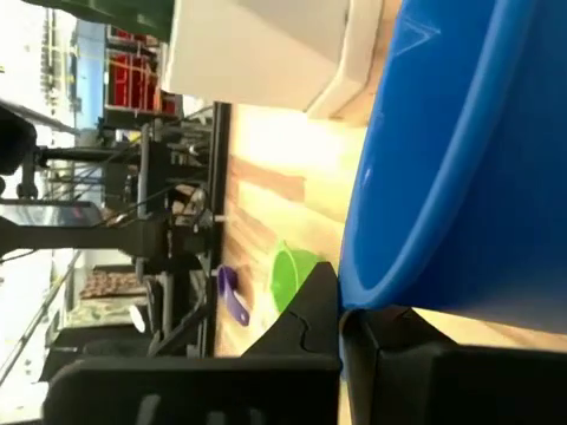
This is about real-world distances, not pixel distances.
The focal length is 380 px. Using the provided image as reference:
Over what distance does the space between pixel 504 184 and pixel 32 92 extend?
15.308 feet

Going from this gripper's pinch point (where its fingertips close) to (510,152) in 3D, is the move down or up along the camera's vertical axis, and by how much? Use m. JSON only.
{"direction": "up", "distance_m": 0.028}

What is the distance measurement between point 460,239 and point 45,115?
4.61 meters

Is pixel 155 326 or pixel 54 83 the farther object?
pixel 54 83

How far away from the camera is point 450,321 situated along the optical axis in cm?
20.2

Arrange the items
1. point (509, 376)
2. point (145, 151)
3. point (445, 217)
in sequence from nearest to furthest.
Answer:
1. point (509, 376)
2. point (445, 217)
3. point (145, 151)

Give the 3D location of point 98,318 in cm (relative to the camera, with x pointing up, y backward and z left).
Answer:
(-132.2, -480.8, 231.0)

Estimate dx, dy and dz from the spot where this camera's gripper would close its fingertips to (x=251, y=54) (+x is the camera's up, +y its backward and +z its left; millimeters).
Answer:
(126, -151, 35)

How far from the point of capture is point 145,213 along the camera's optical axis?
0.76 meters

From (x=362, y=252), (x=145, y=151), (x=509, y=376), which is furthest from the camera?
(x=145, y=151)

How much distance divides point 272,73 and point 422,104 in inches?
6.52

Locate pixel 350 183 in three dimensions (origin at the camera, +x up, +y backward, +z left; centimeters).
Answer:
(2.3, -30.6, -5.4)

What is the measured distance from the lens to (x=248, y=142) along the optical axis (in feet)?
1.94

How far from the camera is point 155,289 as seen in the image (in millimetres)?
1235

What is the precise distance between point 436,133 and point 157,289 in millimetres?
1222

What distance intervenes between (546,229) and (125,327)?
14.200ft

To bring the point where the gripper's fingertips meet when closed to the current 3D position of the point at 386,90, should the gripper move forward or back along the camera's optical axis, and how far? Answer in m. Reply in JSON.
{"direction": "forward", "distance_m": 0.027}

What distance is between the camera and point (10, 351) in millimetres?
4016

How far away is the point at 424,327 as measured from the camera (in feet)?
0.22

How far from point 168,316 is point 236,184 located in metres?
0.64

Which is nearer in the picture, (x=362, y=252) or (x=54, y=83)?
(x=362, y=252)

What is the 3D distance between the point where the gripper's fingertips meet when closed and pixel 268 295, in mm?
387

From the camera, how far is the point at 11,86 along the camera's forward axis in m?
3.71

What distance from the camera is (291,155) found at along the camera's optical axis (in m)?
0.43

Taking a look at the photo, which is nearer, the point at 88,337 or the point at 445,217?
the point at 445,217

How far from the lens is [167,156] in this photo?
1156 mm

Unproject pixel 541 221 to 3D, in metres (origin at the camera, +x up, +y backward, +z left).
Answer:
(-0.001, -0.062, -0.043)
